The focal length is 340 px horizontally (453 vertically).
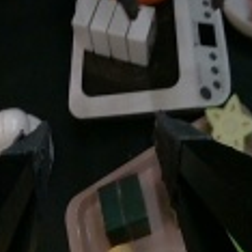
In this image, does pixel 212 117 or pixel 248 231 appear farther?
pixel 212 117

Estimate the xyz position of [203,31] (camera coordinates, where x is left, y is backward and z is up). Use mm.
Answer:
(-92, -413, 85)

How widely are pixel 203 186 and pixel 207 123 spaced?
10.93 inches

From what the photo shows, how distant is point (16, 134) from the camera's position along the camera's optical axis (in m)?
0.393

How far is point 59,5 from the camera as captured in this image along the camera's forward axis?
511 mm

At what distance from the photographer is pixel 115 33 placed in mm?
381

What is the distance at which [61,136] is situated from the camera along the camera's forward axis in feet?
1.377

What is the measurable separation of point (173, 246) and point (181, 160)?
246 mm

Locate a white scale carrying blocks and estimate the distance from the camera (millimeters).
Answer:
[143,37], 372 millimeters

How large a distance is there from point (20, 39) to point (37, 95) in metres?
0.092

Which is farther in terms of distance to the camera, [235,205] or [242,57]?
[242,57]

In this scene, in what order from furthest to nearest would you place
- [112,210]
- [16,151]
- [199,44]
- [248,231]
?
[199,44]
[112,210]
[16,151]
[248,231]

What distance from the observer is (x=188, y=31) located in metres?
0.411

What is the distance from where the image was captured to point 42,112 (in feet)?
1.431

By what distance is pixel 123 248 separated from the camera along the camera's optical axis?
32.8 cm

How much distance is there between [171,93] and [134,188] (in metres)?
0.092

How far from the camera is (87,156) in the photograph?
0.405m

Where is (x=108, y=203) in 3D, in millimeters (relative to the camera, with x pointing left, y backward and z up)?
(18, -343, -58)
